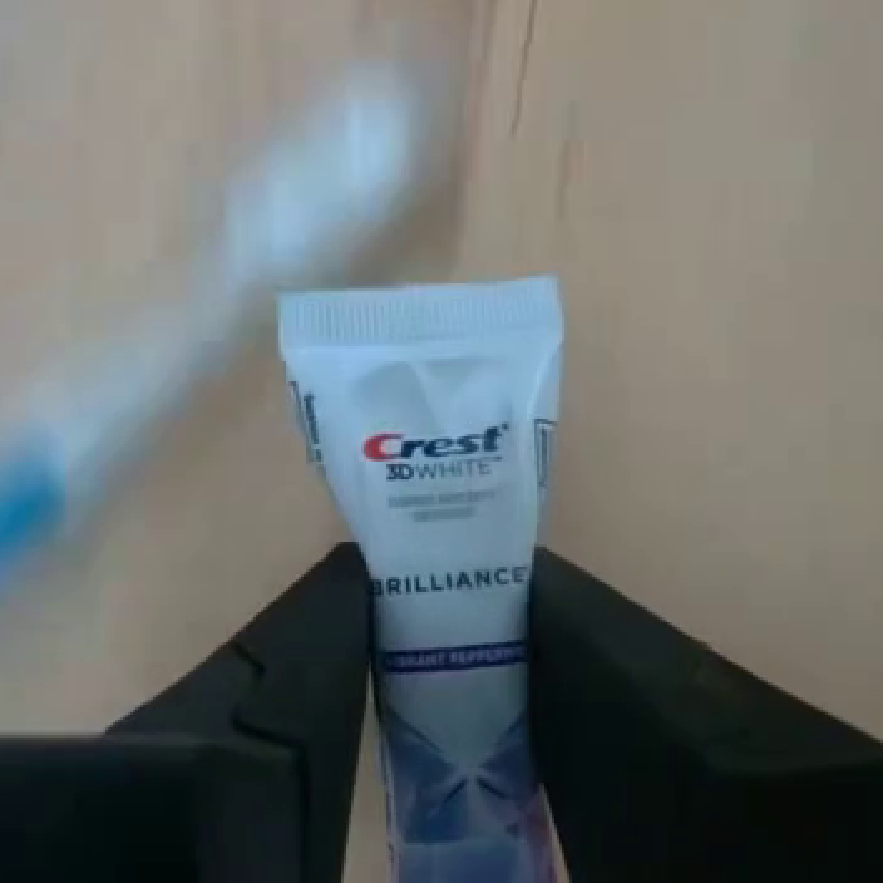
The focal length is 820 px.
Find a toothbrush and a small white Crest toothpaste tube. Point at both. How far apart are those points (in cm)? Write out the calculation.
Toothbrush: at (327, 191), depth: about 13.9 cm
Small white Crest toothpaste tube: at (422, 364), depth: about 9.9 cm
Gap across the image: about 3.6 cm
Depth gap = 13.9 - 9.9 = 4.0 cm
Straight-line distance = sqrt(gap across the image^2 + depth gap^2) = sqrt(3.6^2 + 4.0^2) = 5.4 cm
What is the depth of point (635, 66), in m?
0.138
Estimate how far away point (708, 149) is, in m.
0.135
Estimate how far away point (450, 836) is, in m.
0.091
